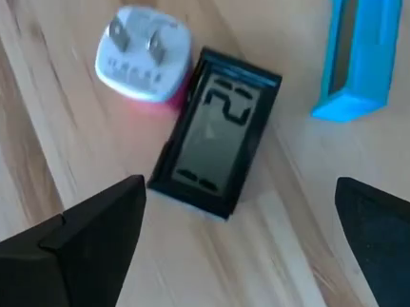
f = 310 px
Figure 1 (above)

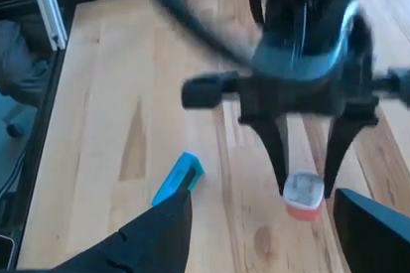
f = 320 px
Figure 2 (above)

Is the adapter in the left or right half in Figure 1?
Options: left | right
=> left
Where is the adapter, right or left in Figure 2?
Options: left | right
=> right
